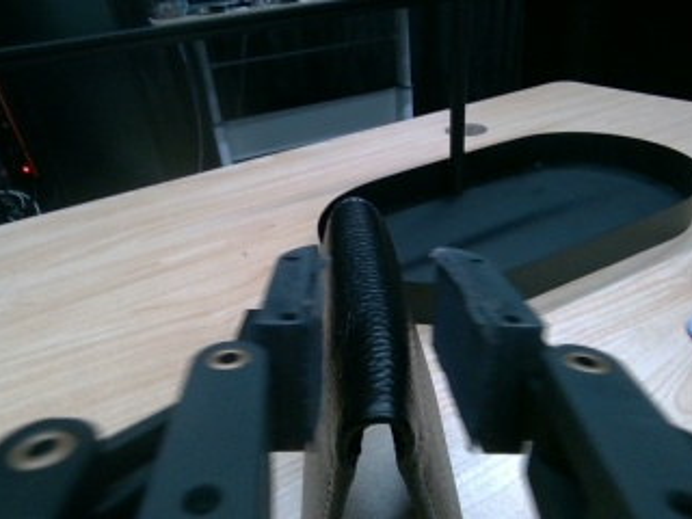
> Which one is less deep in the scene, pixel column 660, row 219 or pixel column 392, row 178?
pixel column 660, row 219
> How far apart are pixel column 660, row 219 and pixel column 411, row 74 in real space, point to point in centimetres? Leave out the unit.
168.5
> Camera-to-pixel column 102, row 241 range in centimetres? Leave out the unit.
40.3
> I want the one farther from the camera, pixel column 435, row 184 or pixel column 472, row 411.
pixel column 435, row 184
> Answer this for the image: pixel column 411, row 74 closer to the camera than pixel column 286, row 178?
No
